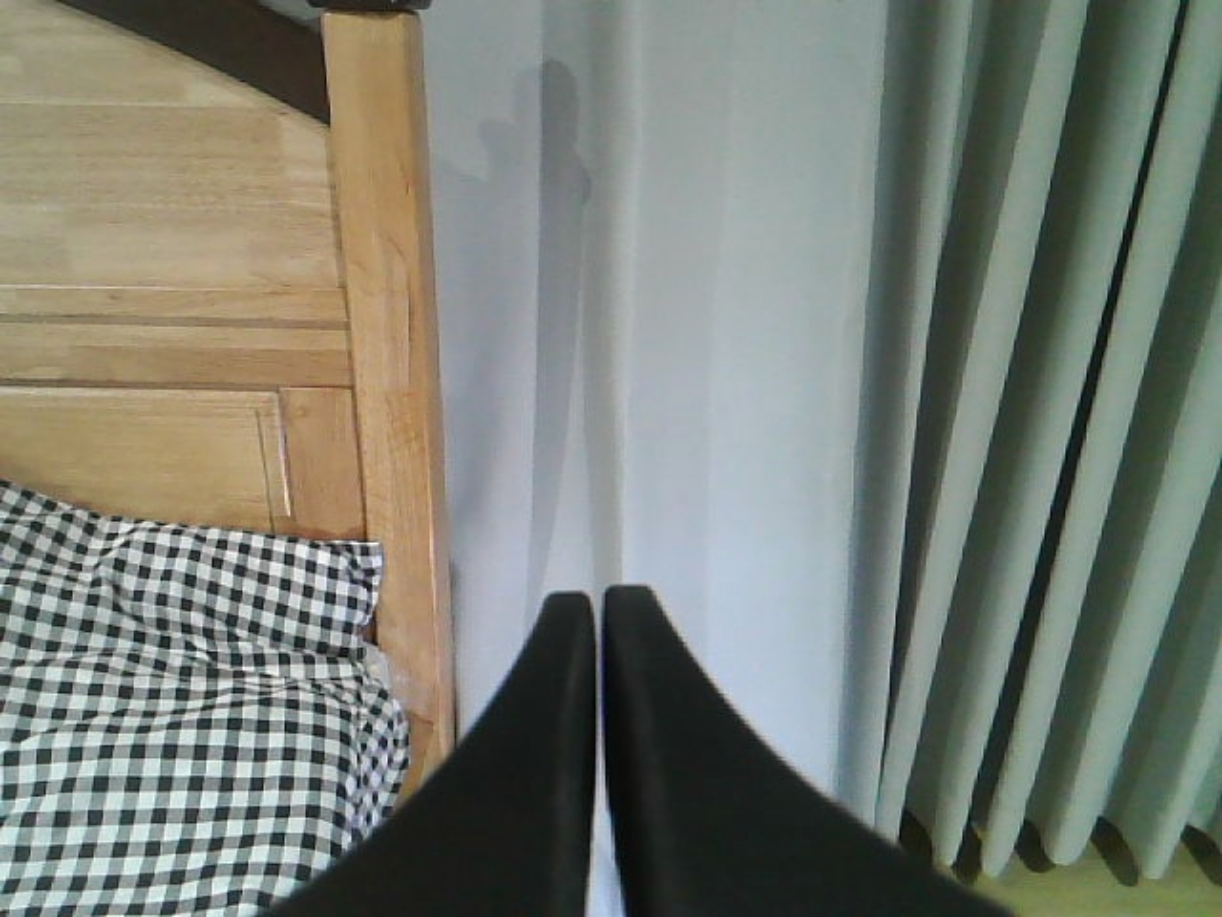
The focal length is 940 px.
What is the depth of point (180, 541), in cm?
82.8
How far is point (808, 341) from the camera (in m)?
0.886
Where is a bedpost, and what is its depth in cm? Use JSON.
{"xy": [375, 56], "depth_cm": 69.8}
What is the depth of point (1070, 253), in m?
0.960
